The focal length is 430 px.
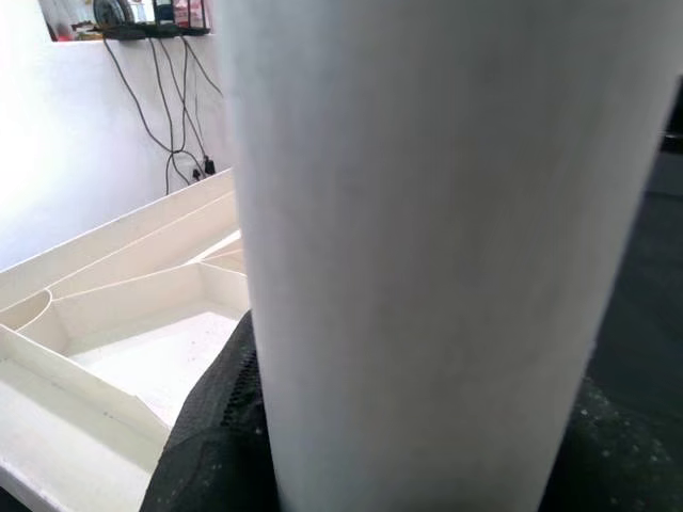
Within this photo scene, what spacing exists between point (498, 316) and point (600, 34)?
29 mm

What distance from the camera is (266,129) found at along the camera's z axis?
0.162 ft

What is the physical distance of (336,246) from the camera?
0.161ft

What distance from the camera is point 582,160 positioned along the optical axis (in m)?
0.044

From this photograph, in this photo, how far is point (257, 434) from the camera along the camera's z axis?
0.200 ft

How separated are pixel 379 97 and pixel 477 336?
0.028 metres

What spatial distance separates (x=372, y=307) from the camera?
0.050m

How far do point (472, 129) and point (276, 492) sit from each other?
0.182ft

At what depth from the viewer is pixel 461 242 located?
0.045 metres

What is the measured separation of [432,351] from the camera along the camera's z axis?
0.165 ft

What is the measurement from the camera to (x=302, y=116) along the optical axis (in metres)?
0.046

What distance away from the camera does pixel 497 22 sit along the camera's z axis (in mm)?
38

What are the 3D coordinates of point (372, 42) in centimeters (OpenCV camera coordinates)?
(0.3, -2.0, 4.1)

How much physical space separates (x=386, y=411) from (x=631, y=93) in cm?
4.4

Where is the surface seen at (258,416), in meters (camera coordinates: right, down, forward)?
(-0.012, 0.024, 0.062)

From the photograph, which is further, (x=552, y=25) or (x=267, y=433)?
(x=267, y=433)

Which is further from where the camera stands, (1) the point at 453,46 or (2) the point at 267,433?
(2) the point at 267,433

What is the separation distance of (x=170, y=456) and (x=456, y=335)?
0.043 meters

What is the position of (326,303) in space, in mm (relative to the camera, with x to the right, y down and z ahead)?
(-2, 6, 52)
